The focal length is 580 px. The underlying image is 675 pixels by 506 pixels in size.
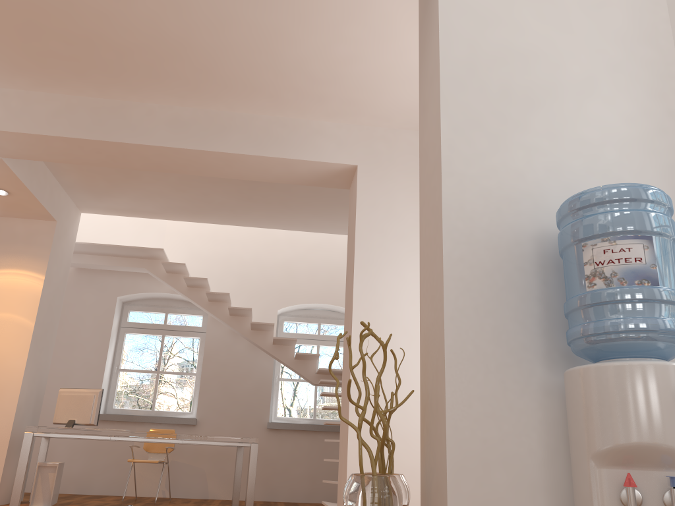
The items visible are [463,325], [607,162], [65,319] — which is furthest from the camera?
[65,319]

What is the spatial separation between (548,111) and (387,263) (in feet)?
8.06

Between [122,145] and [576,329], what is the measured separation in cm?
415

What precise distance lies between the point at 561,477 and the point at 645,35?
2.02 meters

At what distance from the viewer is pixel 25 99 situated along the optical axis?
193 inches

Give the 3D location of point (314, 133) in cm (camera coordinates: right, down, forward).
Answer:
(-20, -105, 512)

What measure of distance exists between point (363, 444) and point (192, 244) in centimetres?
712

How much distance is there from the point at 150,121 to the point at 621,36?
3.68 m

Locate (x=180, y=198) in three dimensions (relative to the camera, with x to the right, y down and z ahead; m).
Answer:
(-1.85, -0.64, 6.89)

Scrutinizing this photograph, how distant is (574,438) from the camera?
1.82m

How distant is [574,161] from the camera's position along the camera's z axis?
7.98ft

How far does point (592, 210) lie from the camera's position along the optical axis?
1945 mm

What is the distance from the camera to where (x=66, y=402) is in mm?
6158

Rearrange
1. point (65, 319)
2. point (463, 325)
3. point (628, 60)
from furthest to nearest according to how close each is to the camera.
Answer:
1. point (65, 319)
2. point (628, 60)
3. point (463, 325)

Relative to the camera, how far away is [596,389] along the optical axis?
5.78ft

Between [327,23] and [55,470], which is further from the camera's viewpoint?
[55,470]

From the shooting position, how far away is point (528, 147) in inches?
95.5

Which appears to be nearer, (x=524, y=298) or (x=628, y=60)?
(x=524, y=298)

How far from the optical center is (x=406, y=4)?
12.5 feet

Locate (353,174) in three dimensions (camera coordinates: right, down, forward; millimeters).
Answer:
(145, -706, 5236)

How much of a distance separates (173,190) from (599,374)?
571 cm

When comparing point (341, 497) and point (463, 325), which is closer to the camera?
point (463, 325)

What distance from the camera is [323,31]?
13.4 feet
